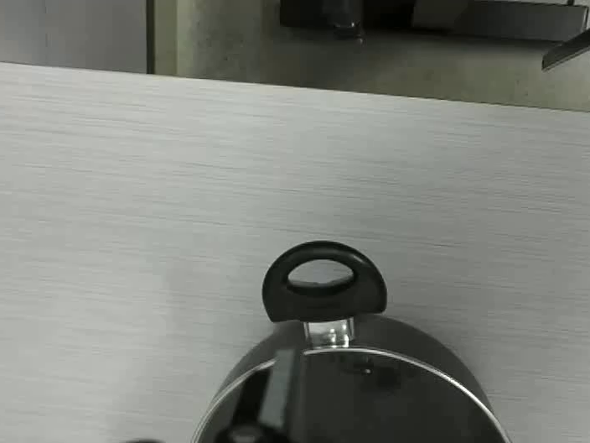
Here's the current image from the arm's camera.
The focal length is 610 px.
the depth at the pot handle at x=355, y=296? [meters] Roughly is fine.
about 0.40 m
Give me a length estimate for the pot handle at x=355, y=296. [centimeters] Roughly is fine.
about 8 cm
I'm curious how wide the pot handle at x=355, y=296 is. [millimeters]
about 55 mm
